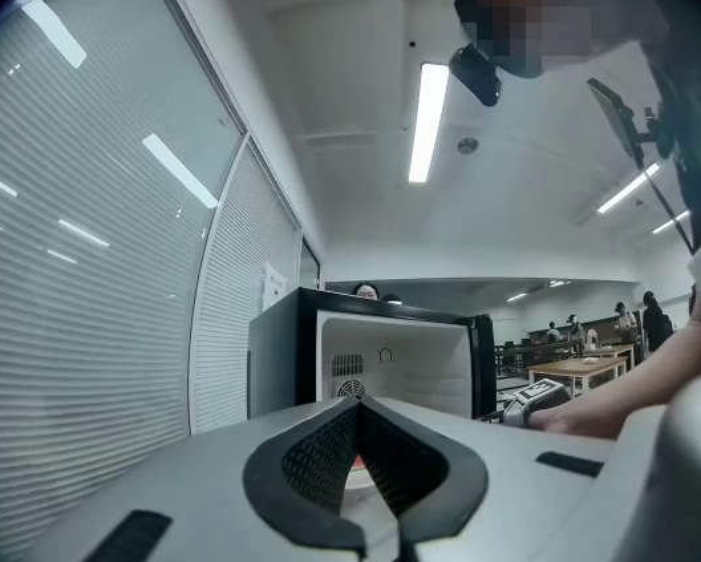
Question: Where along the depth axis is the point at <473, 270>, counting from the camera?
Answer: Depth: 2.83 m.

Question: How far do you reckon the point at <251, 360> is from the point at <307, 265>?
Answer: Roughly 2.15 m in a straight line.

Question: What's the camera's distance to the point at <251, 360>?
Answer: It's about 0.38 m away.

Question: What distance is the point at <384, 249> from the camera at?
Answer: The camera is 3.04 m from the point at <384, 249>.

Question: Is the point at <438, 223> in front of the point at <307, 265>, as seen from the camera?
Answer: no

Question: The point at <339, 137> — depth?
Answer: Close to 2.18 m.

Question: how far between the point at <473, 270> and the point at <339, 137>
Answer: ~2.63 m

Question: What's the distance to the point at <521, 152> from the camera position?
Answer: Somewhere near 2.09 m.

